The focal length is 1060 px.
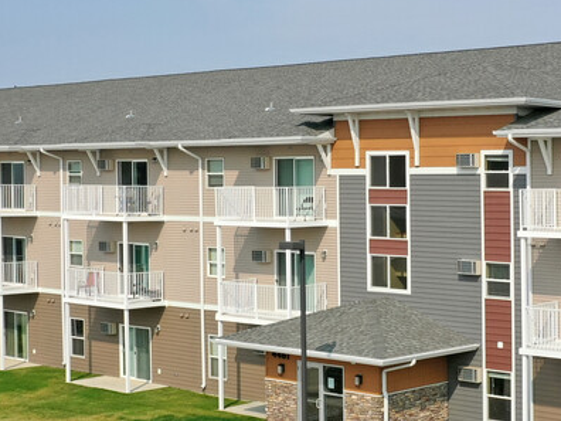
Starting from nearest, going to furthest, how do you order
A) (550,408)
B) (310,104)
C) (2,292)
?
(550,408) < (310,104) < (2,292)

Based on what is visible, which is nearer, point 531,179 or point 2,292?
point 531,179

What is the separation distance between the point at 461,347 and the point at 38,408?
13.8 m

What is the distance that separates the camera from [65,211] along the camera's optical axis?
38.5 metres

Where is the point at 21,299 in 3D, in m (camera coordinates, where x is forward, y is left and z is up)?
(42.29, 10.01, -3.51)

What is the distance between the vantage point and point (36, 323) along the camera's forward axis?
137ft

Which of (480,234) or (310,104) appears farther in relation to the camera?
(310,104)

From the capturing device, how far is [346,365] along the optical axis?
27930 millimetres

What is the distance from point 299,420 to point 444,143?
8545 millimetres

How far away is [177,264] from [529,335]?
1485cm

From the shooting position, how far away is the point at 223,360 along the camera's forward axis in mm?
33528

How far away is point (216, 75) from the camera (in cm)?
4351

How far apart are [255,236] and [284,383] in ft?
19.6

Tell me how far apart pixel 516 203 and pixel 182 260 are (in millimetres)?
13431

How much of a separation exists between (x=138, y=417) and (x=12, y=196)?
14.1 m

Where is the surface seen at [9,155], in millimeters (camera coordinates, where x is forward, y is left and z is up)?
(43133, 10642, 2150)

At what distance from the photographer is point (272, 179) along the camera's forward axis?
3329 centimetres

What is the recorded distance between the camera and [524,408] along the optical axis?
25.2 meters

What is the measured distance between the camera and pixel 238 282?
33419 millimetres

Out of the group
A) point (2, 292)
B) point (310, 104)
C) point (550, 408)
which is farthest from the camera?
point (2, 292)

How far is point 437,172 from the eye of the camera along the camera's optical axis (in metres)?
28.5

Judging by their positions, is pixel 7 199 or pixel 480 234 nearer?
pixel 480 234

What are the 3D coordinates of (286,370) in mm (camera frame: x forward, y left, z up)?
(29506, -198, -4479)
